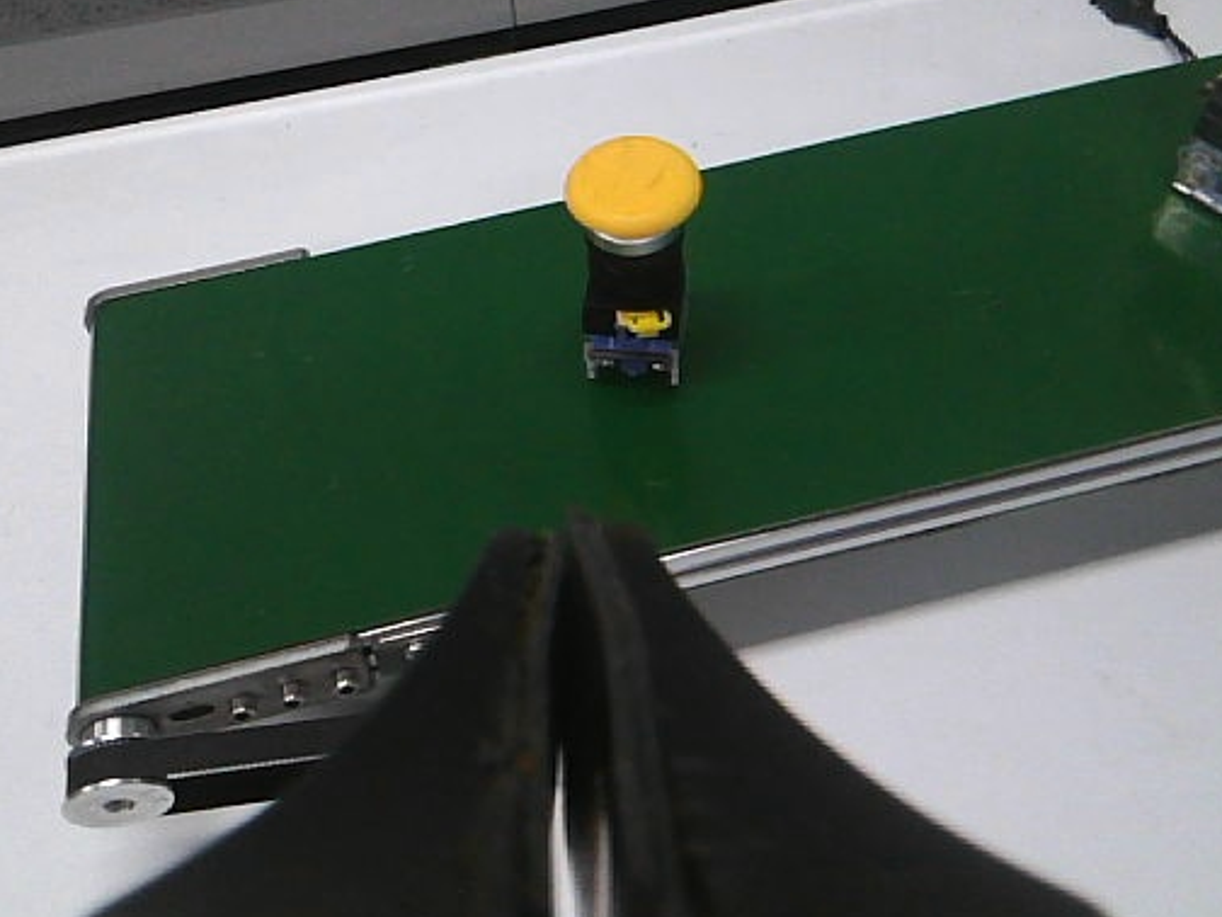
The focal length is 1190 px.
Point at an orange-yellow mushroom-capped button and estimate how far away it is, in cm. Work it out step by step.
Position in the image: (634, 188)
Endpoints: (566, 188), (701, 188)
Apparent size = 701 - 566 = 135 px
True size ≈ 3.7 cm
Distance from the camera = focal length × true size / apparent size = 1190 × 3.7 / 135 = 32.6 cm
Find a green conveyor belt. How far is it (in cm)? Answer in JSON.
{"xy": [978, 292], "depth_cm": 38.9}
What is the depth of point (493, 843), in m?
0.061
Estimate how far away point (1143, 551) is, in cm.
40.1
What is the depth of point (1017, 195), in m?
0.416
